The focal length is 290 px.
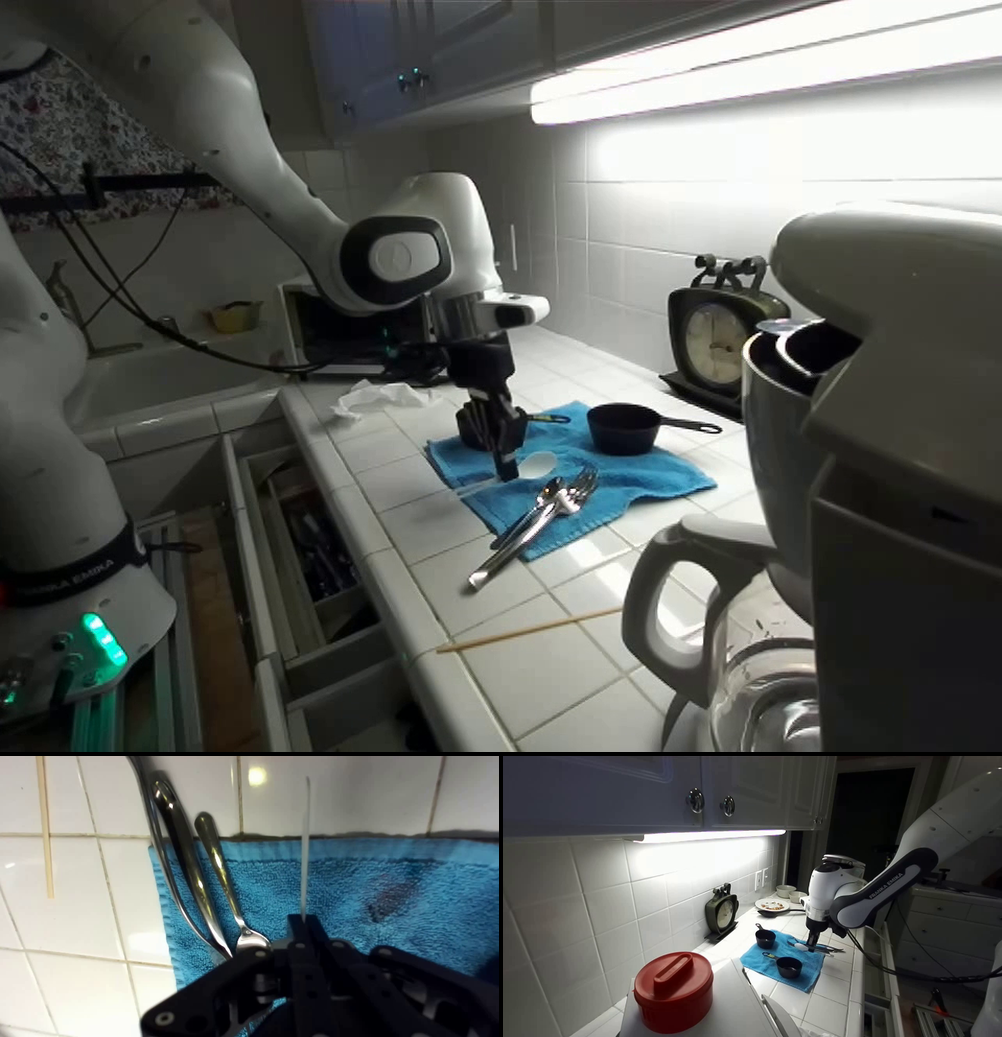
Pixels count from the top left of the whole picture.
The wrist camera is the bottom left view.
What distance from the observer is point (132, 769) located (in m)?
0.182

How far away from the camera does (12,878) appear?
248 millimetres

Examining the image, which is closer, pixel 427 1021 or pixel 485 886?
pixel 427 1021

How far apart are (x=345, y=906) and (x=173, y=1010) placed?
13.2 centimetres

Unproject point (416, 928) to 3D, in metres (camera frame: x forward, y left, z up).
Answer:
(0.181, -0.105, -0.019)

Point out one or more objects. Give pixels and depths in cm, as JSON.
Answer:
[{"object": "towel", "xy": [351, 873], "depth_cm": 17.6}, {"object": "white spoon", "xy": [305, 849], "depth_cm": 17.8}, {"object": "steel spoon", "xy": [225, 877], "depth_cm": 19.3}]

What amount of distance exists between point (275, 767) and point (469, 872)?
0.414ft

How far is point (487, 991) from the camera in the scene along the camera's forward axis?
0.095 meters

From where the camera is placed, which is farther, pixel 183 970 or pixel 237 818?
pixel 183 970

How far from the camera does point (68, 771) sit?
19.6 centimetres

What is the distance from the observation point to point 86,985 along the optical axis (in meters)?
0.278

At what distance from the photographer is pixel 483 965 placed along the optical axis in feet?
0.593

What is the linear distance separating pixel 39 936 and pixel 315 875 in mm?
258

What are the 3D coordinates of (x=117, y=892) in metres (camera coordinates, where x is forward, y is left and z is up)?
(0.227, 0.105, 0.004)

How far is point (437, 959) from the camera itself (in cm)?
18.6

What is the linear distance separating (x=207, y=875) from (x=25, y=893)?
17.5 centimetres

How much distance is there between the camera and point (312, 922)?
0.505ft

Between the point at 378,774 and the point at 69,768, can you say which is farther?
the point at 69,768
